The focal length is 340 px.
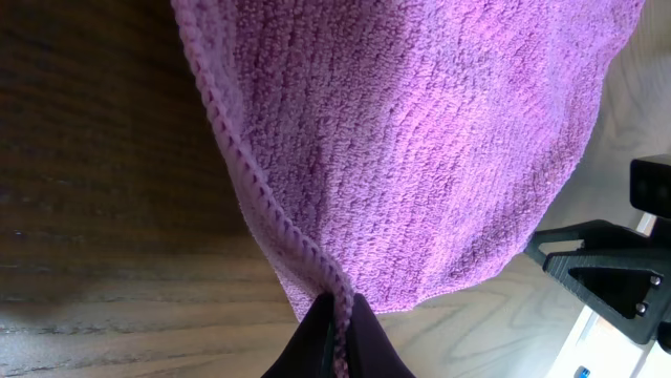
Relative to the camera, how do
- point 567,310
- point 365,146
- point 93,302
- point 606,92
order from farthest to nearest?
point 567,310 → point 606,92 → point 365,146 → point 93,302

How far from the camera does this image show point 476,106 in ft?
0.538

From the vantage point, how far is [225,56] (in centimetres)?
8.6

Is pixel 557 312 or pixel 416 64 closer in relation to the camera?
pixel 416 64

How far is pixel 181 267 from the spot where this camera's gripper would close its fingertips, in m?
0.045

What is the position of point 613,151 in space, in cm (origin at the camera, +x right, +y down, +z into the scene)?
(35.7, -4.9, 43.5)

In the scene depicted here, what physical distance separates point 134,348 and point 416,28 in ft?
0.446

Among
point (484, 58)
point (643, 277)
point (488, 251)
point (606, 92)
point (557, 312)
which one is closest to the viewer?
point (484, 58)

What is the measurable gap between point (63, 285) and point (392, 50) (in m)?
0.116

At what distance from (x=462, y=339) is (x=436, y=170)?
8.19 inches

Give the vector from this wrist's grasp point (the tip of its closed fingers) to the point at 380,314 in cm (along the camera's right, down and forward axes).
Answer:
(2.4, 3.3, 8.7)

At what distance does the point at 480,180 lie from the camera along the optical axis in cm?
19.1

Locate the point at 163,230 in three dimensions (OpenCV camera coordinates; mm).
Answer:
(-46, 11, 89)

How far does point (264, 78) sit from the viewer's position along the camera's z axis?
0.095m

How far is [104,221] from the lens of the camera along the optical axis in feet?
0.258

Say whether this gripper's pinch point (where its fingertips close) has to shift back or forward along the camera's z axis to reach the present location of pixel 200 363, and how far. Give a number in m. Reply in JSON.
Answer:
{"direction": "forward", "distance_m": 0.018}

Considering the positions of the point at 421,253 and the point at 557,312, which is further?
the point at 557,312

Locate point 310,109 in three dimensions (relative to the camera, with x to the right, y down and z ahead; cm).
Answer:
(-0.9, -2.5, 10.7)

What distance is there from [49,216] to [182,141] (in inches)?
1.24

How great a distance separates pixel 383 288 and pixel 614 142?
42.7 cm

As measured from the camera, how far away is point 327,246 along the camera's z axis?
131mm

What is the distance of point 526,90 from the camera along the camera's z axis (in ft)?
0.638

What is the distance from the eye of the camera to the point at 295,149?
0.357 ft

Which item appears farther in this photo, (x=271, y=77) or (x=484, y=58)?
(x=484, y=58)

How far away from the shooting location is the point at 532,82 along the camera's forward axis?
195 millimetres

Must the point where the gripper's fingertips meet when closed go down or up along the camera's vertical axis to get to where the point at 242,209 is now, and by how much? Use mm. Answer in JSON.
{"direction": "up", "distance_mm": 28}

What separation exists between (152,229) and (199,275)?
0.071 ft
